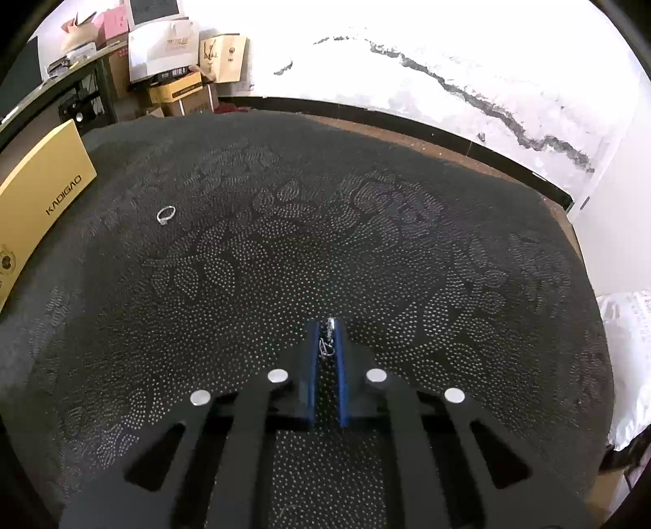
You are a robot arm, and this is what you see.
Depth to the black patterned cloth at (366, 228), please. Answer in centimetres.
approximately 18.2 cm
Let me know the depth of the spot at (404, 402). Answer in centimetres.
approximately 6.5 cm
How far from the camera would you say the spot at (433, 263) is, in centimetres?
approximately 16.7 cm
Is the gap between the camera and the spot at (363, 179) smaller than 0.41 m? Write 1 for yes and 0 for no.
1
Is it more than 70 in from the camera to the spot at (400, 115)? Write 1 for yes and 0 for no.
0
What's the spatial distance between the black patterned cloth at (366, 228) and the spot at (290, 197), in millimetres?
approximately 67 mm
